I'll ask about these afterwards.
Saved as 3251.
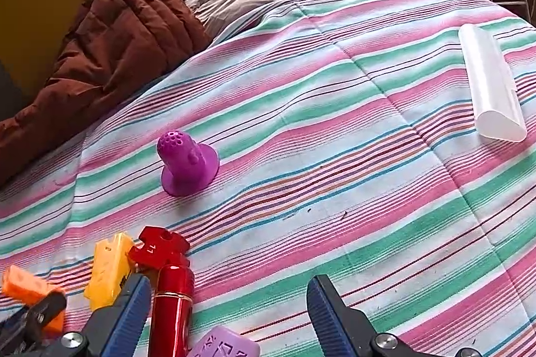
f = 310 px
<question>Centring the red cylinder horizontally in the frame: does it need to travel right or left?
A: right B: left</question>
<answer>A: right</answer>
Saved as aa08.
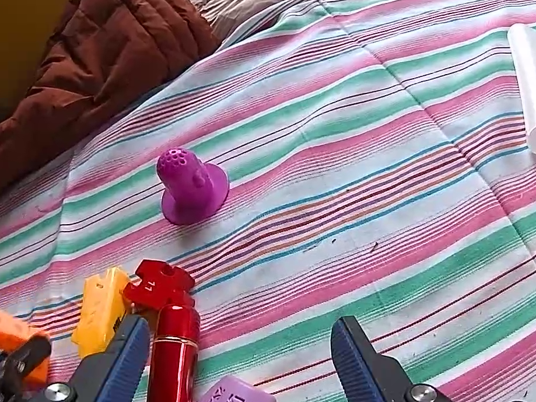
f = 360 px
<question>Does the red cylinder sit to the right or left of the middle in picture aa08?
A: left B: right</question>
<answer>A: left</answer>
